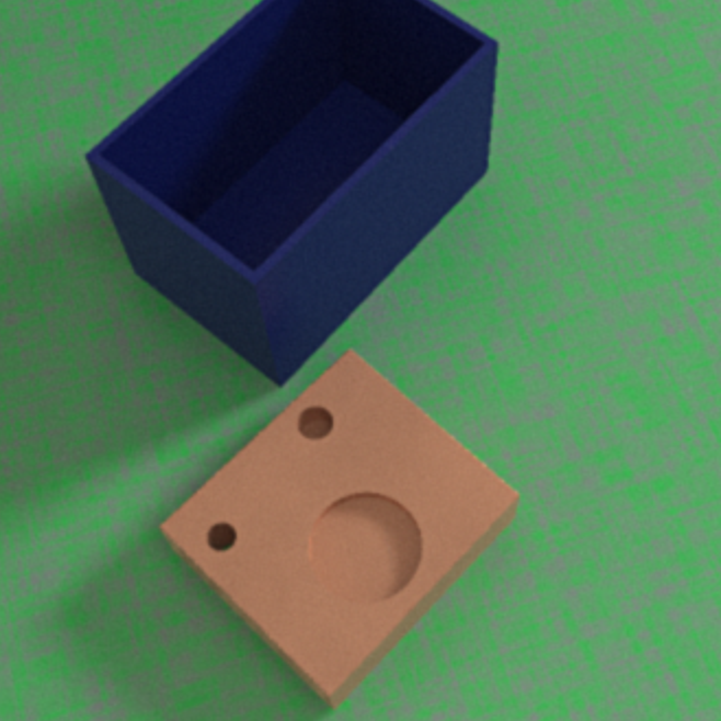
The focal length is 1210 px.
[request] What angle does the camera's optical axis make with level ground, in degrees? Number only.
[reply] 65
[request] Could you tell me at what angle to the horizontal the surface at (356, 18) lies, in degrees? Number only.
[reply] 90
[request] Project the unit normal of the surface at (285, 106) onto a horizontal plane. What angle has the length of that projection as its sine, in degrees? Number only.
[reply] 90
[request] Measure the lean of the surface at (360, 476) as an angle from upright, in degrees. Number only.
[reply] 90
